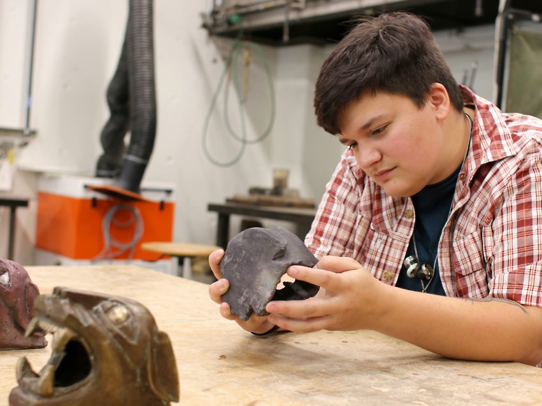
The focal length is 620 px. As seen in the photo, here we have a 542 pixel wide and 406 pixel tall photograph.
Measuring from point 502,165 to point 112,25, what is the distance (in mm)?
4230

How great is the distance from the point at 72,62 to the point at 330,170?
2.39 meters

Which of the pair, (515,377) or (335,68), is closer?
(515,377)

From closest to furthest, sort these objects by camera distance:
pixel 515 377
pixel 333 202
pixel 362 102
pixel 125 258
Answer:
pixel 515 377
pixel 362 102
pixel 333 202
pixel 125 258

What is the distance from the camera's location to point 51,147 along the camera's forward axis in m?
4.75

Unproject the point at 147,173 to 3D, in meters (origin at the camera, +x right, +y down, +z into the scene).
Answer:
(-1.03, -0.25, 5.18)

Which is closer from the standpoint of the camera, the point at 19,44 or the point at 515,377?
the point at 515,377

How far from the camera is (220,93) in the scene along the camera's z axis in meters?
5.63

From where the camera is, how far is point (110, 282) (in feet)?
5.91

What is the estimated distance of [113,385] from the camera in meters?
0.79

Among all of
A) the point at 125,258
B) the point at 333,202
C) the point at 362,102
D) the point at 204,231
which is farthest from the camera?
the point at 204,231

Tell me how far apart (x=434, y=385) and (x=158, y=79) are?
456 cm

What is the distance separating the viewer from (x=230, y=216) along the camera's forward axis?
5.69 metres

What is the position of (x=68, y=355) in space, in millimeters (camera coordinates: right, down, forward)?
(-283, 213, 864)

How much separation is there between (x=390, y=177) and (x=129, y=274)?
96 centimetres

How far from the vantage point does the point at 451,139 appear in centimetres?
144

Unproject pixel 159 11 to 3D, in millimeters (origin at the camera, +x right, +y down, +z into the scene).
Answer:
(-937, -1614, 5202)

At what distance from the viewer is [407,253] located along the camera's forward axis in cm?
157

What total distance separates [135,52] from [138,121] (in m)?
0.49

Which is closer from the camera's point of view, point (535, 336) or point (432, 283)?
point (535, 336)

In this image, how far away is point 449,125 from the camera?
1444 millimetres

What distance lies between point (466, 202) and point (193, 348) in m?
0.70

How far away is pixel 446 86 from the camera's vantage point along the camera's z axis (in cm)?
144
